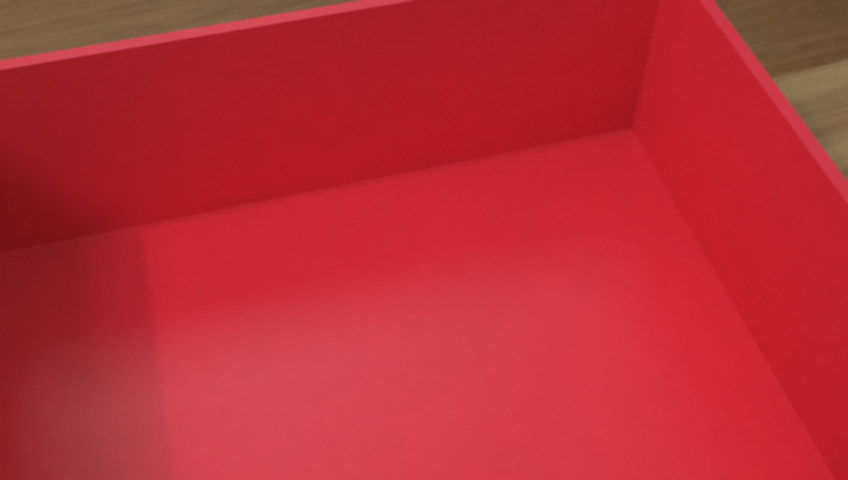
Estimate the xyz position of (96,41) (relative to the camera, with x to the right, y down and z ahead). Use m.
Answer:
(-0.551, -0.334, 1.703)

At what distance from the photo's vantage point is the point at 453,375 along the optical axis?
0.323 meters

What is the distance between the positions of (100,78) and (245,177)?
2.61 inches

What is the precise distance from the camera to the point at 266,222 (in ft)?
1.192

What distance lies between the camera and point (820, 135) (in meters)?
0.398

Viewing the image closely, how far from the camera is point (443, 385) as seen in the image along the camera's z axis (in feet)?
1.051

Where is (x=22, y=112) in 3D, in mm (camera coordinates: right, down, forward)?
(-124, -39, 312)

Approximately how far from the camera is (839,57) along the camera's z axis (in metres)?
1.682

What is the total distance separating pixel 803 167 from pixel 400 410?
5.45 inches

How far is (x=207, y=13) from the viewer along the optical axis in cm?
175.2

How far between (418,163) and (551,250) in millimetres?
61

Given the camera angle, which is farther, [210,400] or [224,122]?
[224,122]

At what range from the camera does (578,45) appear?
35.4 cm

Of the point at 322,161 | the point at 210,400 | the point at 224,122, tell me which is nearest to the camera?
the point at 210,400

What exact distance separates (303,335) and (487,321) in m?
0.061

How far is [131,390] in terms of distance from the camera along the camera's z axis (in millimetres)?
319

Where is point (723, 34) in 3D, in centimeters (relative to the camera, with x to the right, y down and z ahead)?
(9.2, -6.3, 31.0)

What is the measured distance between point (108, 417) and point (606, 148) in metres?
0.204

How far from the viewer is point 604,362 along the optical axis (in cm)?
32.6

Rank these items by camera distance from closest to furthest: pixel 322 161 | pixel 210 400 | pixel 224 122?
pixel 210 400 → pixel 224 122 → pixel 322 161

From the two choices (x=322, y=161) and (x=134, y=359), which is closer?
(x=134, y=359)

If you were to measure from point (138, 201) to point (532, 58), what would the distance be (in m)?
0.146
